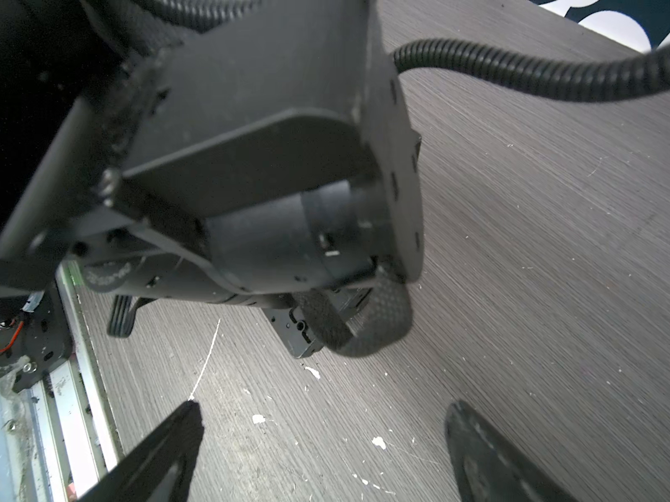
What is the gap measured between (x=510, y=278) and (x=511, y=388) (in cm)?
9.1

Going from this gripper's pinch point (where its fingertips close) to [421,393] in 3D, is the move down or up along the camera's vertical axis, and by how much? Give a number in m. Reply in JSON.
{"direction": "down", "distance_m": 0.063}

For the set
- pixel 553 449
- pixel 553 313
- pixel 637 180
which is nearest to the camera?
pixel 553 449

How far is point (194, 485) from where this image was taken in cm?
23.1

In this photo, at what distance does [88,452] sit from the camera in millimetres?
249

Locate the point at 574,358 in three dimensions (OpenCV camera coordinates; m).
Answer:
(0.199, 0.084, 0.242)

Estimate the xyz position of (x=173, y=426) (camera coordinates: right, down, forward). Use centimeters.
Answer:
(-4.5, 4.5, 7.6)

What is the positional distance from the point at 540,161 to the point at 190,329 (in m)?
0.412

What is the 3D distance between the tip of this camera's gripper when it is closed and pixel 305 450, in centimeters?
17.6

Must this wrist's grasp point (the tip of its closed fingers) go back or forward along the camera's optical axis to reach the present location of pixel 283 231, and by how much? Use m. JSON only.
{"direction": "back", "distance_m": 0.036}

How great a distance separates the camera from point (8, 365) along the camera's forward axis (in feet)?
0.909

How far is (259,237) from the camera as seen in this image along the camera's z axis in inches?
2.39

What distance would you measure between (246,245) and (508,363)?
0.864 feet

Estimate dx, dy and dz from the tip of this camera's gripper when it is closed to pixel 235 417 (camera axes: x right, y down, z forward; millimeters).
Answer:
(-85, 88, 155)

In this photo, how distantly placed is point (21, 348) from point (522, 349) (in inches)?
19.53

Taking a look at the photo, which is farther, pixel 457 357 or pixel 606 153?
pixel 606 153

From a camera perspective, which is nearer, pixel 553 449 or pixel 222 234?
pixel 222 234

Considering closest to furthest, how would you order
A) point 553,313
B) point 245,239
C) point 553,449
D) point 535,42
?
point 245,239
point 553,449
point 553,313
point 535,42

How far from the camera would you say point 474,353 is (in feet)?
0.819

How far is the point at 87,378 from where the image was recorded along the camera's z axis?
0.904 ft

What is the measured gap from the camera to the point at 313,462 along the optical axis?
23.0 cm

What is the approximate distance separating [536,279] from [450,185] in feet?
0.394

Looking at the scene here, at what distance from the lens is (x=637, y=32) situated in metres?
0.380

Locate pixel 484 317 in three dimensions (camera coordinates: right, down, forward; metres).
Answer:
(0.135, 0.057, 0.261)

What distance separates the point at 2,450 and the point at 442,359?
1.378 feet

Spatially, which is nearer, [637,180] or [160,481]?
[160,481]

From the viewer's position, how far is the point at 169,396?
0.856 feet
